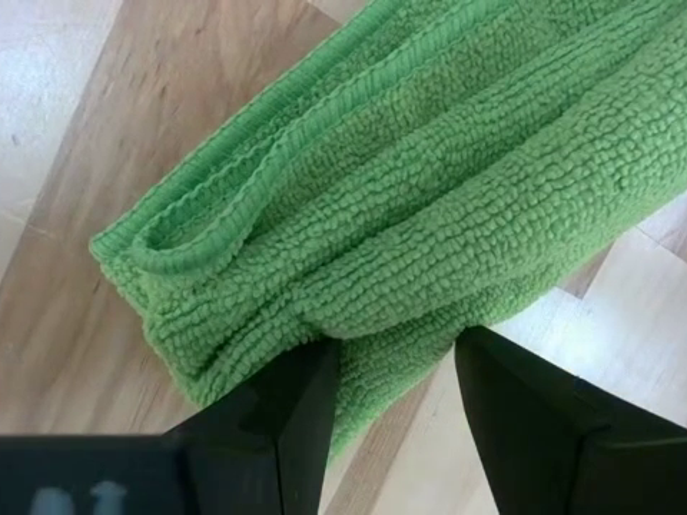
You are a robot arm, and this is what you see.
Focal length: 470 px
please estimate depth for pixel (272,228)
Give it in inches. Leave out the unit.

3.6

Along the viewing direction, how far away is pixel (3,302), in inches? Leave out the unit.

3.4

Tell me the distance from the viewpoint to pixel (231,345). Give it in inches. Leave out the unit.

3.5

what is distance between pixel (564,494) and pixel (56,251)
Give it in inches. Leave out the unit.

3.7

How far apart are pixel (3,302) and pixel (231,345) in real space, point to point, in inches? Leave out the unit.

1.7

